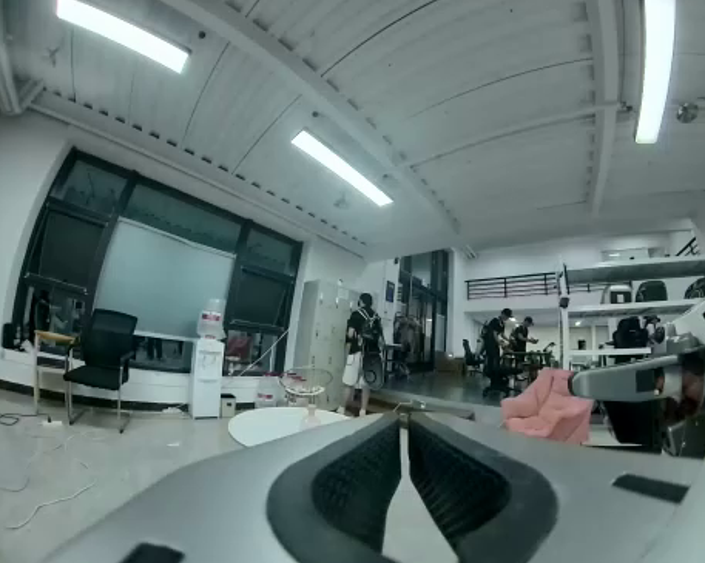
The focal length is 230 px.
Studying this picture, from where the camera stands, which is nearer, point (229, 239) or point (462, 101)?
point (462, 101)

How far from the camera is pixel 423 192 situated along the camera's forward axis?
2451mm

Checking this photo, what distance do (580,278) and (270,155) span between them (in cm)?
359.2

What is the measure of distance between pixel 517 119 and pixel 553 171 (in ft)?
2.702

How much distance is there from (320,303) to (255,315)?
3.253ft

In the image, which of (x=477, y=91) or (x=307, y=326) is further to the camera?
(x=307, y=326)

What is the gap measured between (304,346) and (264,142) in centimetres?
244.6

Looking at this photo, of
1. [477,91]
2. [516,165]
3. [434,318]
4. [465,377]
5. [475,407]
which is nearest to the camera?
[477,91]

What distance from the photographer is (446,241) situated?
3284 millimetres

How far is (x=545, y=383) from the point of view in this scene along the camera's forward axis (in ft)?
4.806

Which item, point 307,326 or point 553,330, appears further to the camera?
point 553,330

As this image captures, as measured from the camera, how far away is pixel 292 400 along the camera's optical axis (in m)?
2.615

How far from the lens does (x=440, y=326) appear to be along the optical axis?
6.896 m

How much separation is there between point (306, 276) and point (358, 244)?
1248 mm

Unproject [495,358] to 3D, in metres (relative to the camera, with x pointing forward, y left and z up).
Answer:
(3.042, -2.201, -1.200)

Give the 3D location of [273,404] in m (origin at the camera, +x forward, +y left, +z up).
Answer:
(2.670, 1.022, -1.497)

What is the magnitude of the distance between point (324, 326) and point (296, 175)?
195.0cm

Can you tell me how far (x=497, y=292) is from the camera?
6935mm

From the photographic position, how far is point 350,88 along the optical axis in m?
1.569

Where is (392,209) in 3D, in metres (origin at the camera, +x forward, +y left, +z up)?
(3.123, -0.529, 1.008)

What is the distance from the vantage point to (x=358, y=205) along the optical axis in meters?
3.201

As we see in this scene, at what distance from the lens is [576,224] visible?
6.896 ft

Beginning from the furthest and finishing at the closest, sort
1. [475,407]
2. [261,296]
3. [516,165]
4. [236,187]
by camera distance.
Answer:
[261,296]
[236,187]
[475,407]
[516,165]
